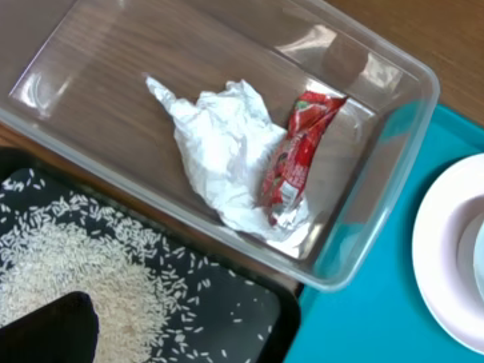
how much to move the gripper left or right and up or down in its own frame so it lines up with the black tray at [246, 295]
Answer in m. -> 0.051 m left, 0.190 m down
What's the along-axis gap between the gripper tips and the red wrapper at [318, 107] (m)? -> 0.304 m
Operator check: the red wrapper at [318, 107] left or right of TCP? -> right
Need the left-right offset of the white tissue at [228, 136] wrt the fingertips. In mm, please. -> 62 mm left
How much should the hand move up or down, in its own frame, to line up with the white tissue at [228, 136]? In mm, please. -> 60 mm down
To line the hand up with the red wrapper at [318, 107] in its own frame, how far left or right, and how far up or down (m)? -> 0.010 m right, 0.054 m down
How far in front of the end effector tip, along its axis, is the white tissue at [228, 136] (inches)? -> 9.8 in
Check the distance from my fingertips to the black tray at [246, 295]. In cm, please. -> 28.8 cm
